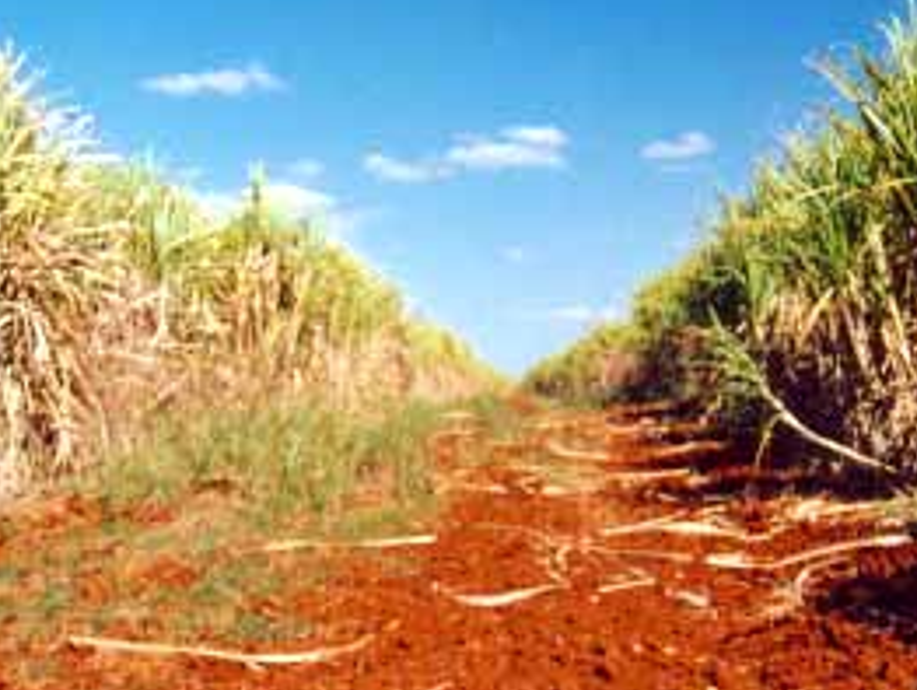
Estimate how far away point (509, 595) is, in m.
3.742
